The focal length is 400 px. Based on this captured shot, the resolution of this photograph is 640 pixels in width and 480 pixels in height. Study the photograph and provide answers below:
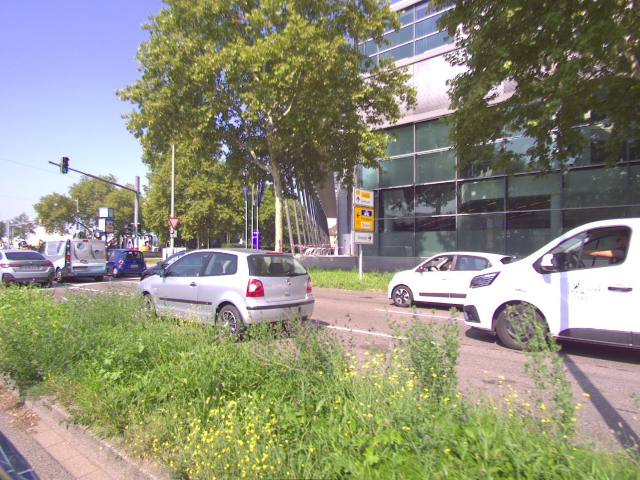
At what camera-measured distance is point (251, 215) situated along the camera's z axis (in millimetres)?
54138

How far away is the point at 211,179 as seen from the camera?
52508mm

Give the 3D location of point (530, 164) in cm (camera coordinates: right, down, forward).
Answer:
(809, -284, 1556)

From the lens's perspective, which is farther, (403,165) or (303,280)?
(403,165)

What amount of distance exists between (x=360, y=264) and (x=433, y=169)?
29.8ft

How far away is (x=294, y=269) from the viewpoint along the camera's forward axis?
6.64m

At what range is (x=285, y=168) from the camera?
23.6 metres

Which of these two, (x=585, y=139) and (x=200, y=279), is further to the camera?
(x=585, y=139)

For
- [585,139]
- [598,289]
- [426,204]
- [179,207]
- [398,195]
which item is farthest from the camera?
[179,207]

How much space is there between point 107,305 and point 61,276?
5.88m

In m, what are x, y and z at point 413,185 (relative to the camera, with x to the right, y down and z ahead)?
(5.83, -3.29, 25.04)

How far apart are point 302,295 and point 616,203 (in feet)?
61.6

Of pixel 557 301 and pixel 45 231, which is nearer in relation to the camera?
pixel 557 301

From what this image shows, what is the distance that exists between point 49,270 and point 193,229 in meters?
41.4

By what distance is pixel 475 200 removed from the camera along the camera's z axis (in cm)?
2966

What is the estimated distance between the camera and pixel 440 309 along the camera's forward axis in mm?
11251

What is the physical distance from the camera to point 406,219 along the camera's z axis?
25.4 m

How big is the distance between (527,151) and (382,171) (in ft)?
19.6

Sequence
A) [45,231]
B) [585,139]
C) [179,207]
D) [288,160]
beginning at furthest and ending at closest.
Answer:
1. [45,231]
2. [179,207]
3. [288,160]
4. [585,139]

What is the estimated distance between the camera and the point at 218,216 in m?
49.2

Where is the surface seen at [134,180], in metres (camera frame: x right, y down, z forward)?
(-12.43, -3.91, 26.43)

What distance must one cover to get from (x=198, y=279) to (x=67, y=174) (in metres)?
17.7

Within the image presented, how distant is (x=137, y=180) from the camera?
26.4m
